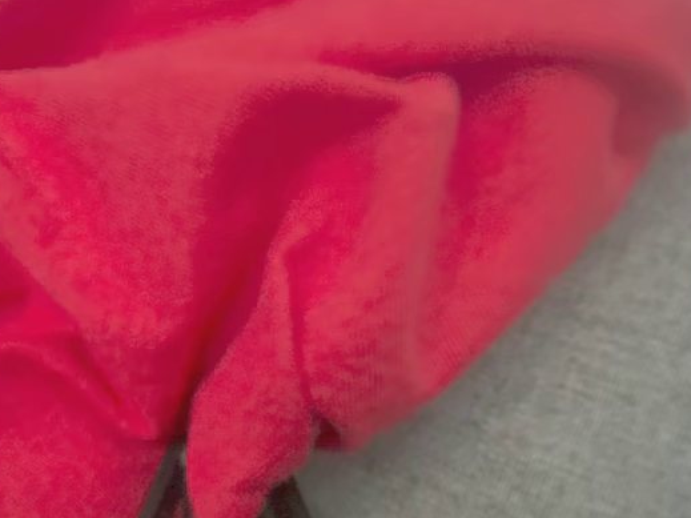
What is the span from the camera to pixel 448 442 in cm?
8.9

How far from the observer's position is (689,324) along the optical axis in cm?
9.4

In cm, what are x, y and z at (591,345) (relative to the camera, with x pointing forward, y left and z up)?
(9.5, -3.2, -1.2)

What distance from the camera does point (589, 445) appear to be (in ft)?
0.285

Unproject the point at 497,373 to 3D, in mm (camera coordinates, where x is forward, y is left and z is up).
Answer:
(91, -19, -15)

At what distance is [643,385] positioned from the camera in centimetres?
9.0

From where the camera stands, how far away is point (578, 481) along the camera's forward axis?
85 millimetres

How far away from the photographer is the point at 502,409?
9.1 centimetres

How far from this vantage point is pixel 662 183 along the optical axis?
0.353ft

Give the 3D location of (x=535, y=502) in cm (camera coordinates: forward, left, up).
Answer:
(8.4, -2.4, -3.0)

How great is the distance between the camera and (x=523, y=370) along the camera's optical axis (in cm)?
9.3

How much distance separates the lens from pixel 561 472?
86 millimetres
